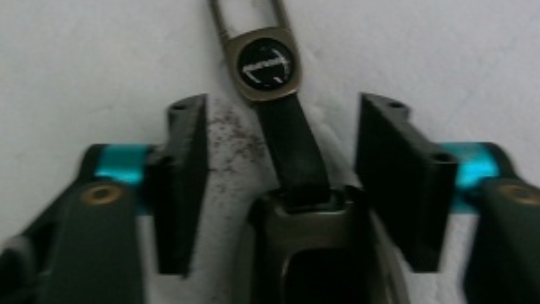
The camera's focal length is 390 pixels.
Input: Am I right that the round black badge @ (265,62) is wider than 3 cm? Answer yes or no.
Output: no
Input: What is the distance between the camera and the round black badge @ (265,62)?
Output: ~4.2 in
